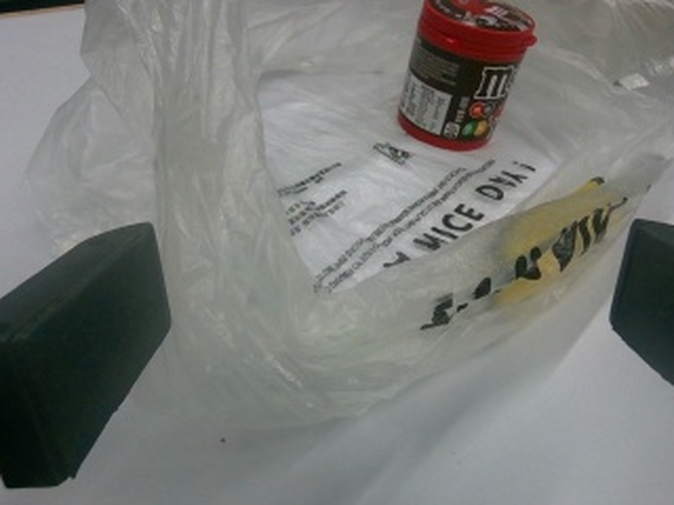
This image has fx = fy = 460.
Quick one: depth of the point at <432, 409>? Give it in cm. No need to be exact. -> 16 cm
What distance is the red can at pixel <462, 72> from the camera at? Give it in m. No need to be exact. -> 0.25 m
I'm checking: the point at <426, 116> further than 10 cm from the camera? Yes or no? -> yes
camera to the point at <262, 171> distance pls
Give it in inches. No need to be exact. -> 6 in
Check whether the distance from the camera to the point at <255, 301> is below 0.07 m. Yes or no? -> no
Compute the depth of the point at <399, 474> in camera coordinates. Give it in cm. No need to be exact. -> 14 cm
